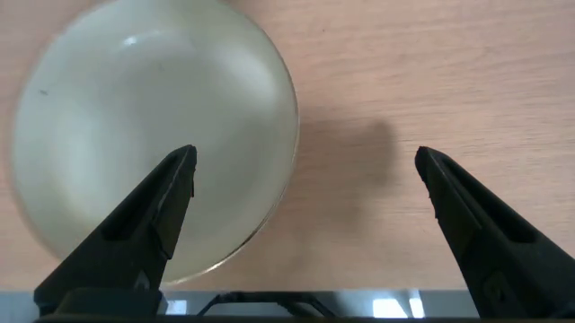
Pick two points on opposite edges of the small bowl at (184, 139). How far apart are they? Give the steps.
True span ~ 15.3 cm
Endpoints: (20, 100), (292, 166)
Span in pixels = sqrt((292 - 20)**2 + (166 - 100)**2) = 280 px
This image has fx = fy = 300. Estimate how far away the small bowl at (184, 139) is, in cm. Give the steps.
Depth = focal length * true span / span in pixels = 300 * 15.3 / 280 = 16.4 cm
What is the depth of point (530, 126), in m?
0.15
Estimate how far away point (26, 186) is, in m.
0.16
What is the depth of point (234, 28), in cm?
16.0
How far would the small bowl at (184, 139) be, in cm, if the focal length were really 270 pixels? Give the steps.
Depth = focal length * true span / span in pixels = 270 * 15.3 / 280 = 14.8 cm
